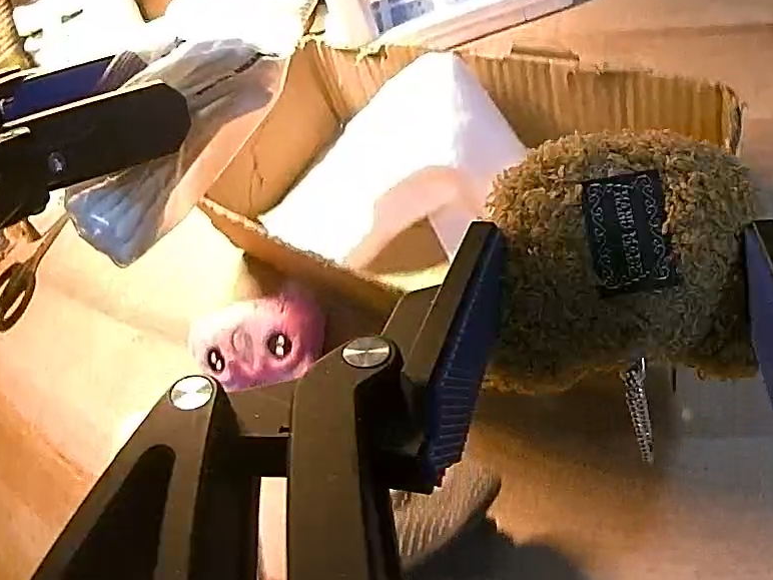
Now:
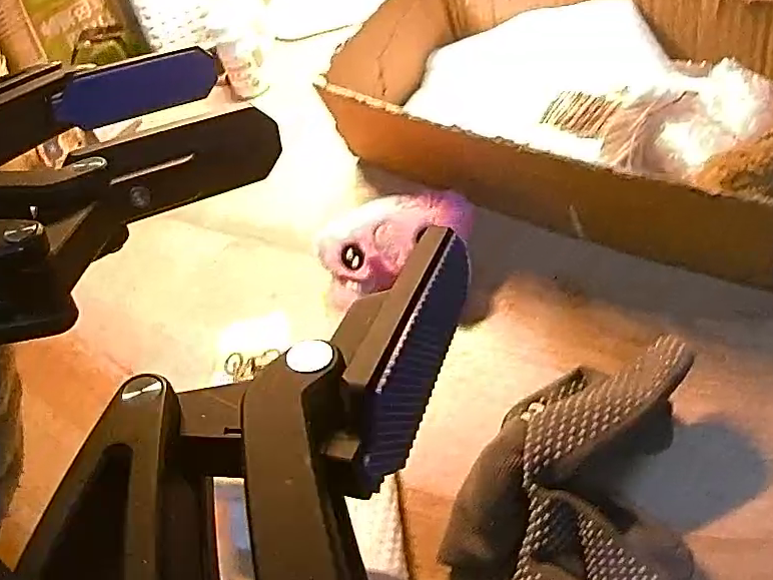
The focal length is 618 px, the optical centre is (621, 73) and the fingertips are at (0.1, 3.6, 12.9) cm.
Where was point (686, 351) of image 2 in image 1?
[493, 476]
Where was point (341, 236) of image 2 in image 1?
[207, 339]
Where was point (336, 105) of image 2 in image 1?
[200, 208]
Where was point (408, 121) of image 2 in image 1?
[246, 230]
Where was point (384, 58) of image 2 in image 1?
[258, 148]
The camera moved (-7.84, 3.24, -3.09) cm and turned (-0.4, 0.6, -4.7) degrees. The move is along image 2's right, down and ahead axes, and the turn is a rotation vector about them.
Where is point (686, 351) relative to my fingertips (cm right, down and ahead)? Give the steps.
Match in image 1: (493, 476)
Lens distortion: too large to triangulate
Depth ≈ 19.8 cm
Right of the camera ≈ 2.3 cm
Down from the camera ≈ 9.6 cm
From the fingertips = (right, down, depth) - fingertips = (2.3, 9.6, 19.8) - (0.1, 3.6, 12.9) = (2.2, 6.0, 6.9) cm
If I closed now, would that point be between the fingertips? no
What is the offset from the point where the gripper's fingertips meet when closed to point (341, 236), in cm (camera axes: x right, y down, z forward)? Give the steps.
Match in image 1: (207, 339)
Lens distortion: too large to triangulate
Depth ≈ 24.8 cm
Right of the camera ≈ -12.4 cm
Down from the camera ≈ 7.3 cm
From the fingertips = (right, down, depth) - fingertips = (-12.4, 7.3, 24.8) - (0.1, 3.6, 12.9) = (-12.5, 3.7, 11.9) cm
If I closed now, would that point be between the fingertips? no
